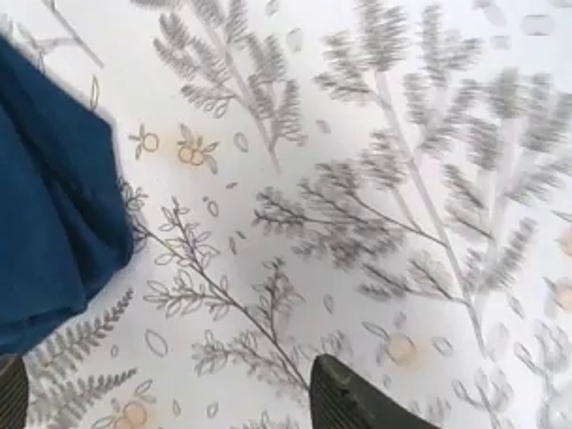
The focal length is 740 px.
From this vantage point, how far off is the spot at pixel (46, 21)? A rough figure will do. 25cm
The spot at pixel (138, 108) is how far from the camera? A rough figure will do. 25cm
distance camera the spot at pixel (113, 27)
A rough figure will do. 25cm
What's the camera's distance to the spot at pixel (279, 85)? A rough figure will do. 25cm
